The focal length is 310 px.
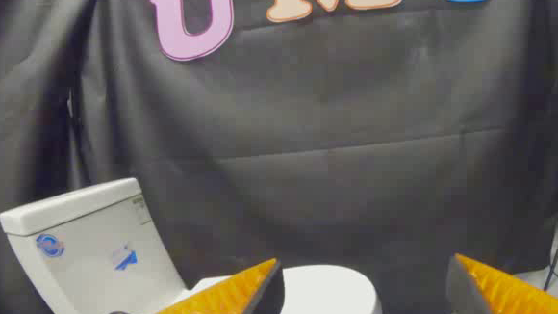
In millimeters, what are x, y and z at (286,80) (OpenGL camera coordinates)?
(13, 227, -804)

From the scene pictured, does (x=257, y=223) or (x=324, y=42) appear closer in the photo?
(x=324, y=42)

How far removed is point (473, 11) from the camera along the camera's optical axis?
640mm

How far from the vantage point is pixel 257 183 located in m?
0.854

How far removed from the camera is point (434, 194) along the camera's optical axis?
71.5 centimetres

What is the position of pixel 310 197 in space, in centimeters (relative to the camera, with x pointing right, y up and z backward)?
(7.8, -12.2, -81.2)

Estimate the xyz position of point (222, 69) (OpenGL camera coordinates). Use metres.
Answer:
(-0.170, 0.275, -0.856)

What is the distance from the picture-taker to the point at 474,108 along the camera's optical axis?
0.662 metres

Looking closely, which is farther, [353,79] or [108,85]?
[108,85]

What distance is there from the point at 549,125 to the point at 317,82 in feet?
2.202

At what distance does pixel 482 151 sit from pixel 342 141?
0.361m

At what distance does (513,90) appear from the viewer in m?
0.625

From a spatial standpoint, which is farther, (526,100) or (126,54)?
(126,54)

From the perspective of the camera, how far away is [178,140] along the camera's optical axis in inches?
36.27

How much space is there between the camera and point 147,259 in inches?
25.11

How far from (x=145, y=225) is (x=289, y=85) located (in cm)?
53.4

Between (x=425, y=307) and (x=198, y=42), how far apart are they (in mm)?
1121

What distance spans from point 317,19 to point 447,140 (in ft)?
1.626

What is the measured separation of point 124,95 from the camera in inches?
37.65

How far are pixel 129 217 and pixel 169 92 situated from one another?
1.512 feet

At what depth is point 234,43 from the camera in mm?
836
